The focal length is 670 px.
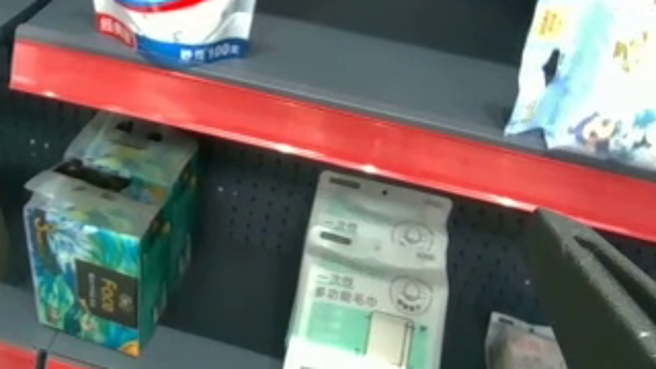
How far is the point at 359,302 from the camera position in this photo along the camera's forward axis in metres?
0.792

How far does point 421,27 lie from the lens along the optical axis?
67.5 centimetres

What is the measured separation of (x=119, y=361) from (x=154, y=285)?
99 millimetres

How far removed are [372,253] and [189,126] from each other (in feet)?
1.252

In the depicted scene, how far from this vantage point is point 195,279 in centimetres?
88.2

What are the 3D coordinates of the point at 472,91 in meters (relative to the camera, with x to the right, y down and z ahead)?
(0.114, -0.073, 0.579)

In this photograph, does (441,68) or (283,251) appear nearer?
(441,68)

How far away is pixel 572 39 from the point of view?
50.5 cm

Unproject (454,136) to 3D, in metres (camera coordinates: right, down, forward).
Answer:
(0.090, -0.033, 0.518)

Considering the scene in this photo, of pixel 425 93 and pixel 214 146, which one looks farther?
pixel 214 146

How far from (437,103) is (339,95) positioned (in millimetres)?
79

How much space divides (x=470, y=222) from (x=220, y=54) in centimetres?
49.2

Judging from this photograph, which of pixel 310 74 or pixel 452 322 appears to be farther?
pixel 452 322

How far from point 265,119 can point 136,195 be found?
0.247 metres

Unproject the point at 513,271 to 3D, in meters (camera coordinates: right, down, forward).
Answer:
(0.245, 0.119, 0.940)

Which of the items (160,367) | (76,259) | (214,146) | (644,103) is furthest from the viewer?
(214,146)

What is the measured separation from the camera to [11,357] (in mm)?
729

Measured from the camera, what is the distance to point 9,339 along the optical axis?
73.3cm

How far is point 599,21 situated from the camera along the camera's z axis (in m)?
0.489

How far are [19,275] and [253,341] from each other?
0.313m

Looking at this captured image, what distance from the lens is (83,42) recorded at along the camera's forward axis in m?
0.522

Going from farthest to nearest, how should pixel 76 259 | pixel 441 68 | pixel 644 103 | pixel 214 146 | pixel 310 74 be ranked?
pixel 214 146
pixel 76 259
pixel 441 68
pixel 310 74
pixel 644 103

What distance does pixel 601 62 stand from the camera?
0.490 metres
